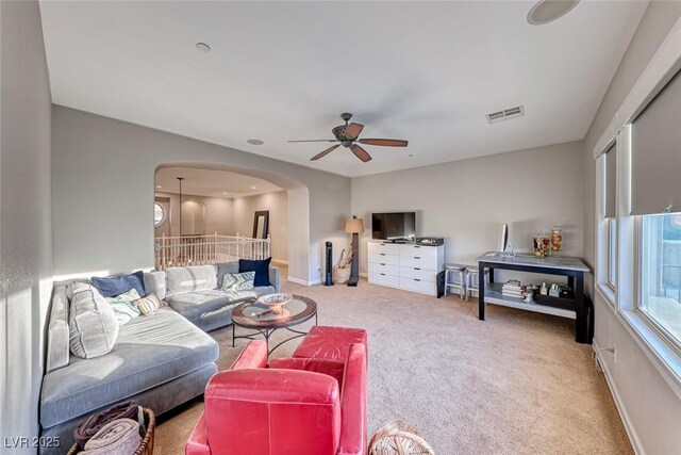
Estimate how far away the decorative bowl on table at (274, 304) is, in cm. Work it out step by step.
Edges: (256, 302), (292, 296)
True size ≈ 37.5 cm
Apparent size = √((292 − 256)² + (302 − 296)²) = 36 px
Focal length ≈ 260 px
Depth = focal length × true size ÷ apparent size = 260 × 37.5 ÷ 36 = 270.8 cm
